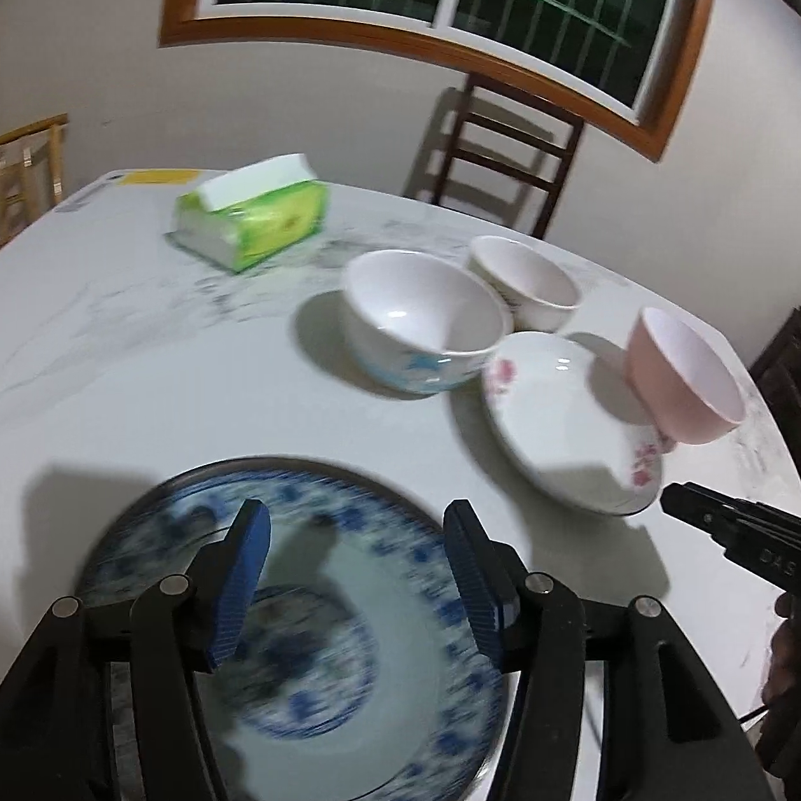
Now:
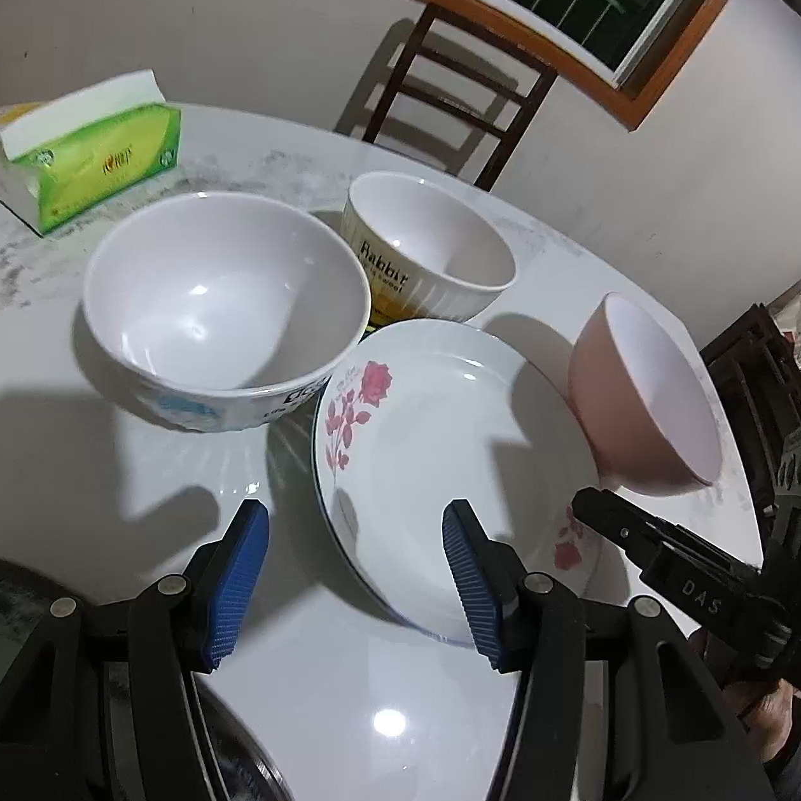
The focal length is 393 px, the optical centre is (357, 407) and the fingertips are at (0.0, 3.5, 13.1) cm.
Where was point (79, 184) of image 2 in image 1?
[266, 237]
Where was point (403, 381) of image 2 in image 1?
[522, 370]
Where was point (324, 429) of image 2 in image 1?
[488, 391]
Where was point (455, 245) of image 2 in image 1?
[539, 282]
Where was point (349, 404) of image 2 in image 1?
[492, 382]
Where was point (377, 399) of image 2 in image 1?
[508, 381]
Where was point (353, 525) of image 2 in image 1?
[517, 451]
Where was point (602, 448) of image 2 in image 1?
[655, 409]
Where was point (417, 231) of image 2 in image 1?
[512, 276]
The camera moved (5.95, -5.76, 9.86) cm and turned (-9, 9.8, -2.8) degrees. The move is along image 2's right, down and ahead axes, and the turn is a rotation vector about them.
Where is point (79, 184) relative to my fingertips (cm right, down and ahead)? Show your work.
Match in image 1: (266, 237)
Lens distortion: too large to triangulate
Depth ≈ 17.5 cm
Right of the camera ≈ -18.0 cm
Down from the camera ≈ -14.5 cm
From the fingertips = (right, down, depth) - fingertips = (-18.0, -14.5, 17.5) - (0.0, 3.5, 13.1) = (-18.0, -18.0, 4.4) cm
Would the fingertips close on that exact spot? no
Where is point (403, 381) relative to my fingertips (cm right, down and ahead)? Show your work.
Match in image 1: (522, 370)
Lens distortion: small
Without the rotation = (522, 370) rotated by (9, -9.8, 2.8) degrees = (454, 316)
Shift in y = 316 - 381 = -65 px
Pixels from centre = 316 - 407 = -91 px
Depth = (focal length · move down - pixels from centre · move ahead) / shift = (393 · (-5.76) - (-91) · 9.86) / (-65) = (-2263.68 - (-897.26)) / (-65) = -1366.42 / (-65) = 21.0 cm
Right of the camera = (x - centre x) · depth / focal length = (403 - 357) · 21.0 / 393 = 2.5 cm
Down from the camera = (y - centre y) · depth / focal length = (381 - 407) · 21.0 / 393 = -1.4 cm
From the fingertips = (right, down, depth) - fingertips = (2.5, -1.4, 21.0) - (0.0, 3.5, 13.1) = (2.5, -4.9, 7.9) cm
Would the fingertips close on that exact spot? no
